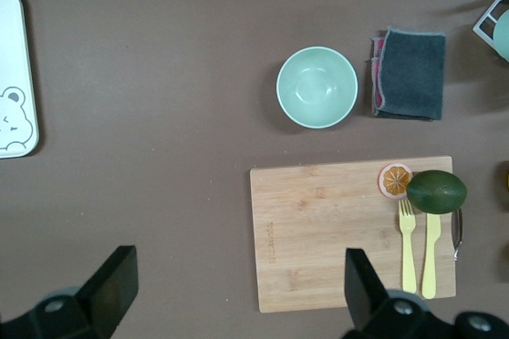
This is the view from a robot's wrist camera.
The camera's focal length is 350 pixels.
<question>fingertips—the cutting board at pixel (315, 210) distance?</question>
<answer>It measures 41.9cm.</answer>
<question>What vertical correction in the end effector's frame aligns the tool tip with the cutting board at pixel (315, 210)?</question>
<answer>It's 12.0cm down in the gripper's frame.</answer>
